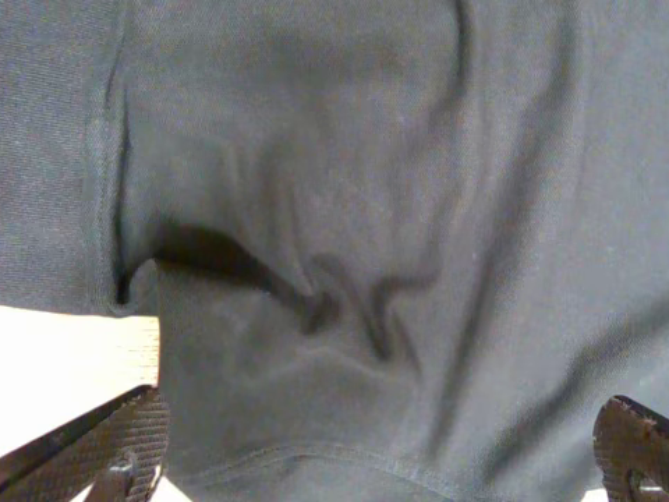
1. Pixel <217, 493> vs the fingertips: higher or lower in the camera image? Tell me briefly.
In the camera image, pixel <217, 493> appears lower than the fingertips.
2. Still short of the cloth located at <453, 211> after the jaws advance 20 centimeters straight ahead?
no
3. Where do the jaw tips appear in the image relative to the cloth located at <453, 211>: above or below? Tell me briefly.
In the image, the jaw tips are below the cloth located at <453, 211>.
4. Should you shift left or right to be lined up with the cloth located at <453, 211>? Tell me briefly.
Aligning the TCP with the cloth located at <453, 211> requires a shift to the right.
